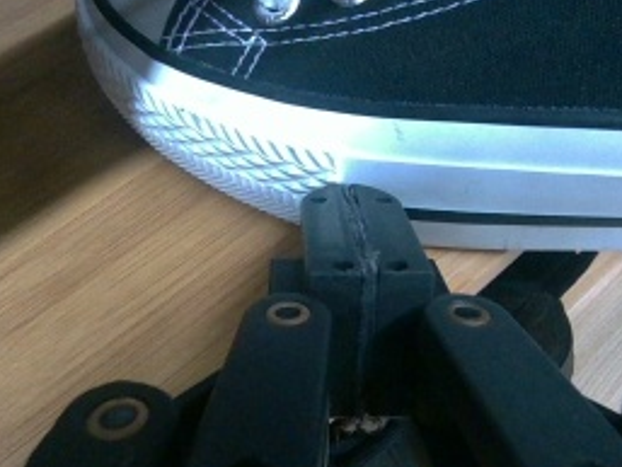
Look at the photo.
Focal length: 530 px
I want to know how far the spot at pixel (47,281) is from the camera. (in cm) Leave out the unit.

12.9

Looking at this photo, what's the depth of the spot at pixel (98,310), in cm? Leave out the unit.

12.3

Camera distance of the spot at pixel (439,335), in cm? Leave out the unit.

6.9

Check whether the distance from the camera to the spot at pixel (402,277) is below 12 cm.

Yes.

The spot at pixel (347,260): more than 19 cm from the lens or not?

No.

